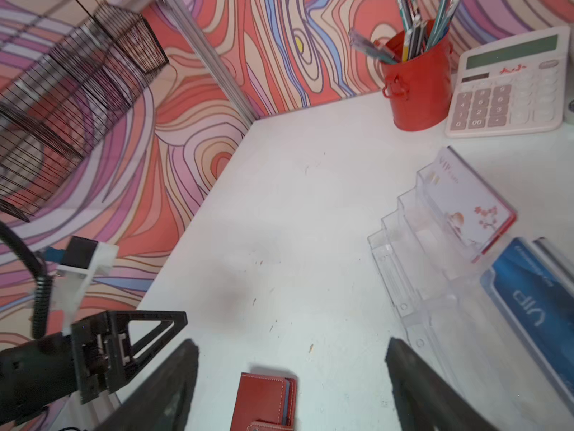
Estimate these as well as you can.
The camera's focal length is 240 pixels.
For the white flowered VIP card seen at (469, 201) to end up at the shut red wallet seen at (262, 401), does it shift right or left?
left
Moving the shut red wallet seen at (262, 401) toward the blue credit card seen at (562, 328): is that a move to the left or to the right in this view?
right
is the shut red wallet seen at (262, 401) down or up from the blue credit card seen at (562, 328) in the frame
down
